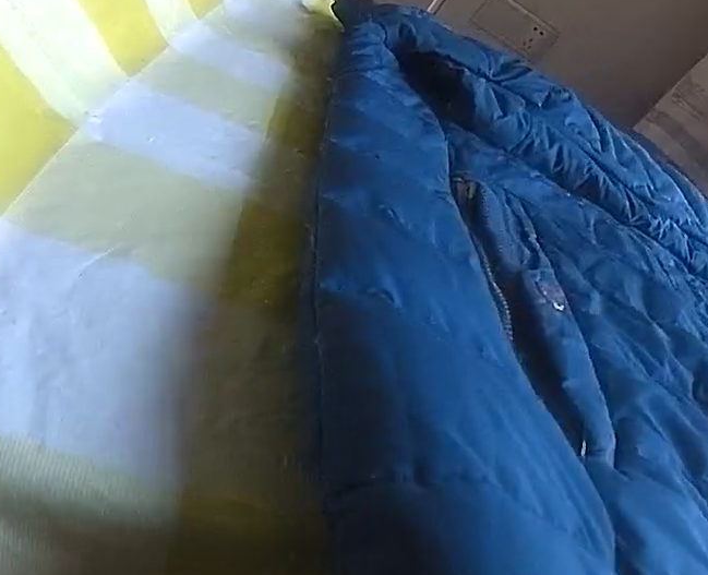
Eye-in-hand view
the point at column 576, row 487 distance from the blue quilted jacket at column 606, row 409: 0.051m
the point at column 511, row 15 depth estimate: 1.293m
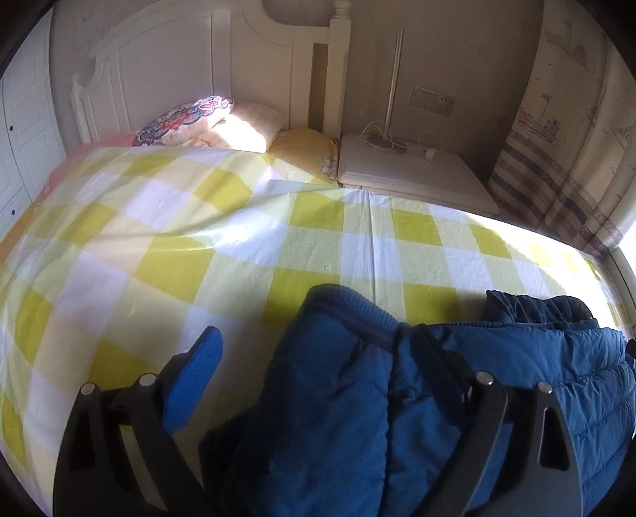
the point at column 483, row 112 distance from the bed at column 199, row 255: 1.111m
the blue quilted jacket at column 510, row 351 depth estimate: 0.123m
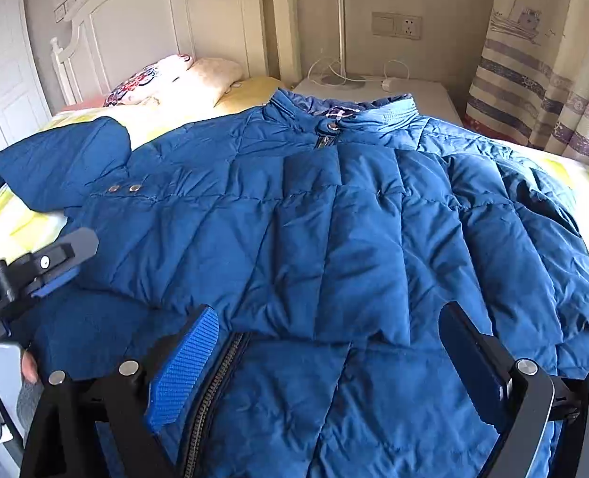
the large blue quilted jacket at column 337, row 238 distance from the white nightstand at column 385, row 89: 0.806m
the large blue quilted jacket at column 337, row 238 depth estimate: 0.172m
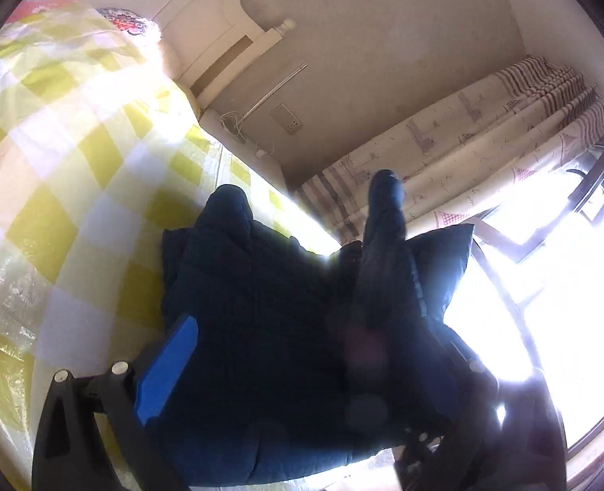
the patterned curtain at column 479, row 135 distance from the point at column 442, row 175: 0.308m
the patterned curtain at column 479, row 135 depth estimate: 0.799m
